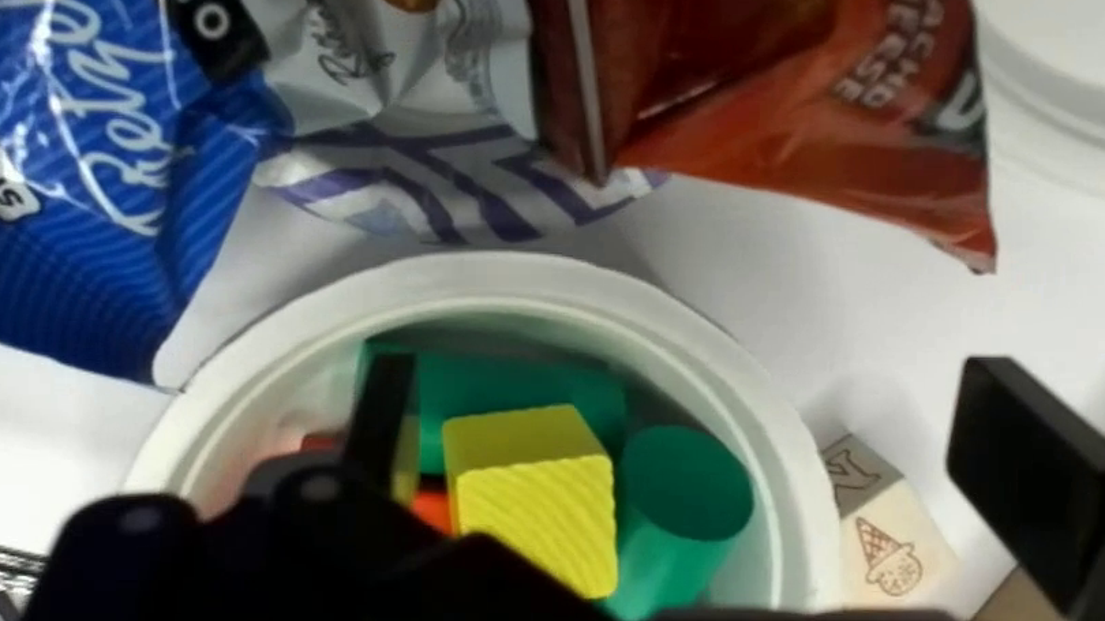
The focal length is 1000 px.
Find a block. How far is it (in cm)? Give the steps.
Pixel: (525, 460)
Endpoints: (453, 516), (612, 498)
Size in pixels = √((612 − 453)² + (516 − 498)²) = 160 px
Real size ≈ 3.1 cm
Depth = focal length × real size ÷ size in pixels = 1000 × 3.1 ÷ 160 = 19.4 cm
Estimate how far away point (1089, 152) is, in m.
0.24
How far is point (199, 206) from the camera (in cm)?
18.4
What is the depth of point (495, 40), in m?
0.16
